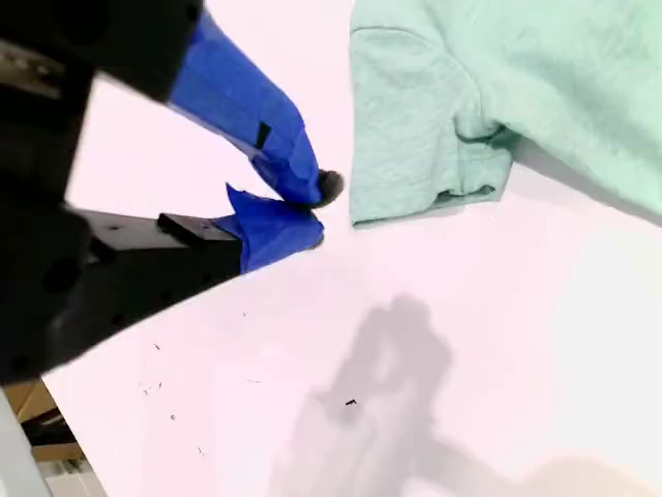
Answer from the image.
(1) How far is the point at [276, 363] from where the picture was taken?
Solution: 201 mm.
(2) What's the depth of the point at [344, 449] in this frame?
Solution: 169 mm.
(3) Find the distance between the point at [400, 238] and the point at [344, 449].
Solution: 91 mm.
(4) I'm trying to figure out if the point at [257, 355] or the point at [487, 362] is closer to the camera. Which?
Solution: The point at [487, 362].
